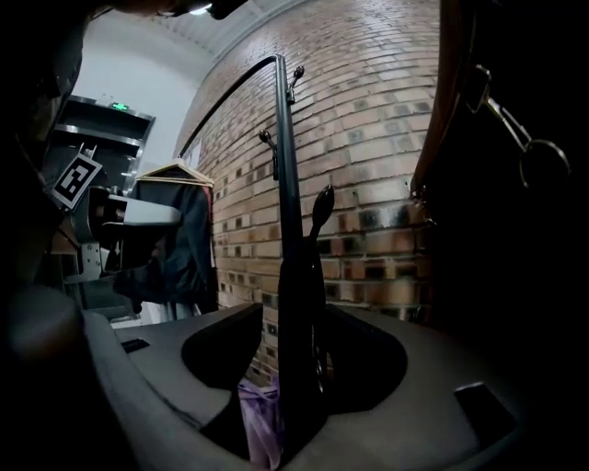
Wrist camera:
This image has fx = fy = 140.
Which is further off, point (294, 212) or point (336, 225)? Format: JSON -> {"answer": "point (336, 225)"}
Which is further off, point (386, 182) or point (240, 222)? Format: JSON -> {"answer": "point (240, 222)"}
Which is further off, point (236, 203) or point (353, 116)? Format: JSON -> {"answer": "point (236, 203)"}
